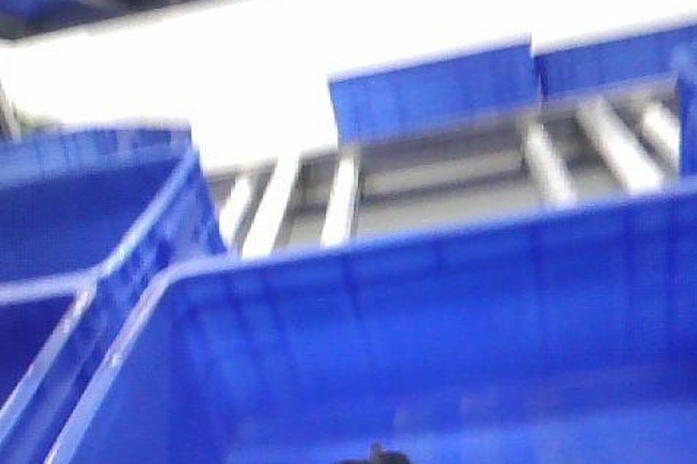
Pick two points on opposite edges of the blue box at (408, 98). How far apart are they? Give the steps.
True span: about 42.2 cm
Endpoints: (335, 113), (535, 75)
Span in the image = sqrt((535 - 335)^2 + (113 - 75)^2) = 204 px
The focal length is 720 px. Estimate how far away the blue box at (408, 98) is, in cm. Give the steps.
Depth = focal length * true span / span in the image = 720 * 42.2 / 204 = 148.9 cm
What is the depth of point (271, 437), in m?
0.609
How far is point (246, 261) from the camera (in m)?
0.546
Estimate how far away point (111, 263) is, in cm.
59.8
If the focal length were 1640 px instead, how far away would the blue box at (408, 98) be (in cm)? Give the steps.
Depth = focal length * true span / span in the image = 1640 * 42.2 / 204 = 339.3 cm
